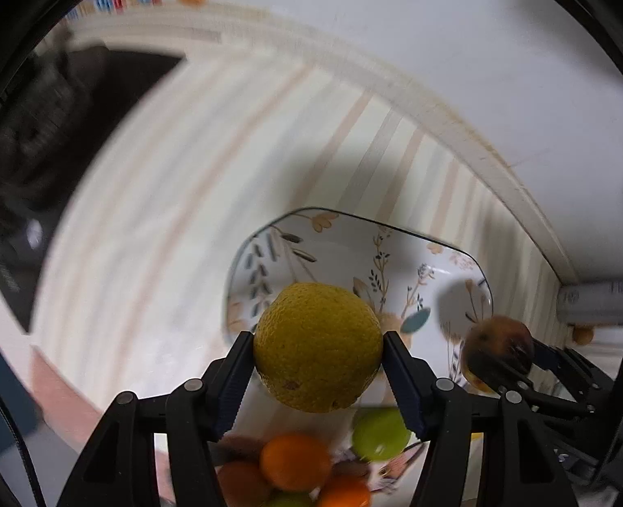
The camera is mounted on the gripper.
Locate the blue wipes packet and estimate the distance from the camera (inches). Can't see any blue wipes packet
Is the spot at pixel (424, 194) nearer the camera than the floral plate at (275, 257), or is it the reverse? The floral plate at (275, 257)
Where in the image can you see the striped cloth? (161, 221)
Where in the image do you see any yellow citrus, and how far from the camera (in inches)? (318, 351), 4 in
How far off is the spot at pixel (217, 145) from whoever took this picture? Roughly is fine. 8 in
